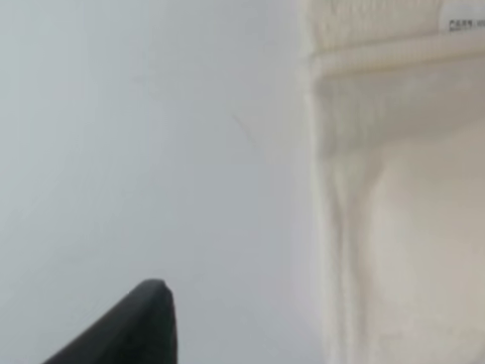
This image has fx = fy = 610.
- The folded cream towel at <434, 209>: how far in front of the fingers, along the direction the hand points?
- 8.1 centimeters
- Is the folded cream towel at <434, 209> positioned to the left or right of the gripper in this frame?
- right
